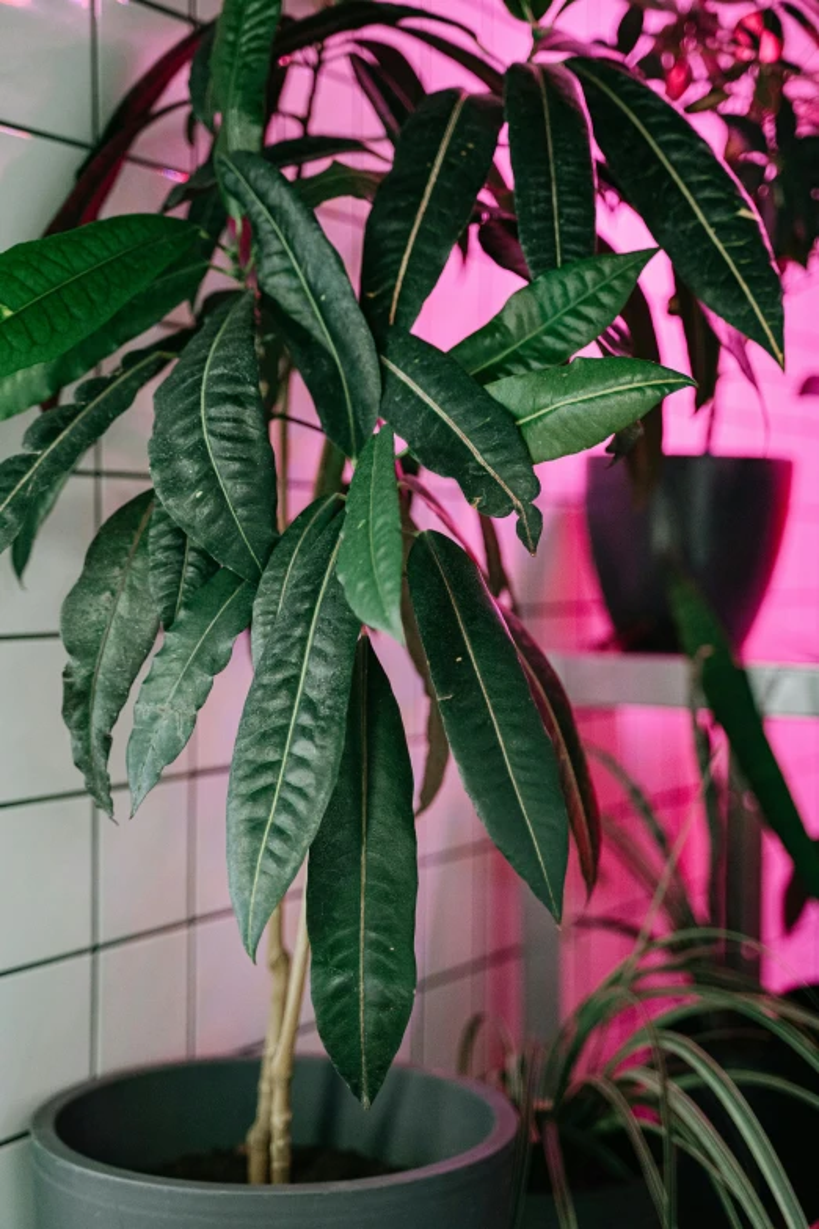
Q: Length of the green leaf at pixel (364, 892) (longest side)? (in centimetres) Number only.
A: 22.5
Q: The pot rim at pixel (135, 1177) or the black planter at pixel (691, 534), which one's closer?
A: pot rim
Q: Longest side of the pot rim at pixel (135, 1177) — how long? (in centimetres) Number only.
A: 27.0
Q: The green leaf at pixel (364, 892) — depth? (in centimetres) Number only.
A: 101.0
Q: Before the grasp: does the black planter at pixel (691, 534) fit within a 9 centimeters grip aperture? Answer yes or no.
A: no
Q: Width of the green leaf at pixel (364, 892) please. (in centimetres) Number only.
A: 5.3
